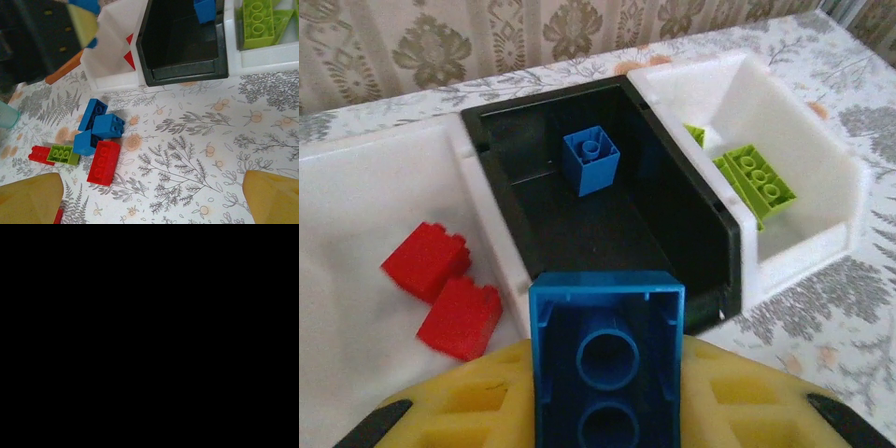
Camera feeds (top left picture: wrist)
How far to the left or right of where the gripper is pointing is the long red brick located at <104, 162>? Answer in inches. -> Estimate: 2.8in to the left.
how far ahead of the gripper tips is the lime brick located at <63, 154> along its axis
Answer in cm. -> 19.6cm in the pointing direction.
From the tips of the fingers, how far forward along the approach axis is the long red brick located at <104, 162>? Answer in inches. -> It's 5.8in.
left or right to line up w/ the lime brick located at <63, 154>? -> Left, I think.
